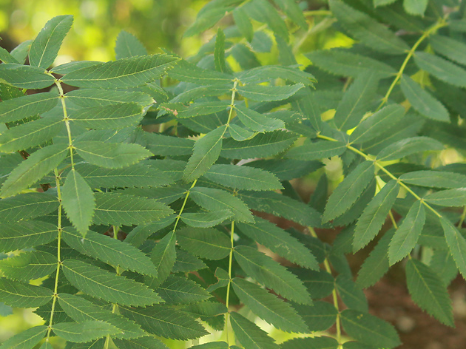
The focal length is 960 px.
What's the grasp width for the green leaflet at <120, 72>? Answer: 1.1 cm
Next: overall length of the green leaflet at <120, 72>. Answer: 4.4 cm
From the camera, how far is the green leaflet at <120, 72>? Answer: 36.2 cm
